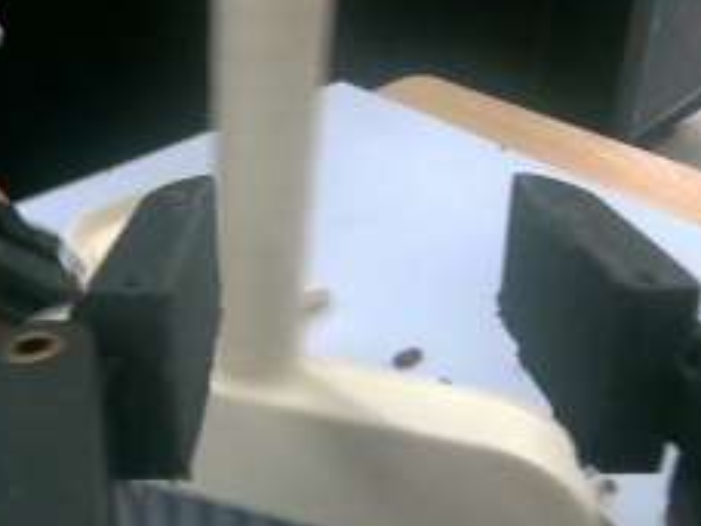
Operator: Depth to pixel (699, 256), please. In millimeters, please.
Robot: 410
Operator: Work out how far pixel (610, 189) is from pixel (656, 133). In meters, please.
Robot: 1.633
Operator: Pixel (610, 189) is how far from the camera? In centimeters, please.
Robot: 47.8
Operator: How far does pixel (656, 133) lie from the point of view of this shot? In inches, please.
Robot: 75.9
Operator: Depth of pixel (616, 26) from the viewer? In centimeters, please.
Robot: 143.7
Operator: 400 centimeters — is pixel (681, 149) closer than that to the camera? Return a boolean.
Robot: True
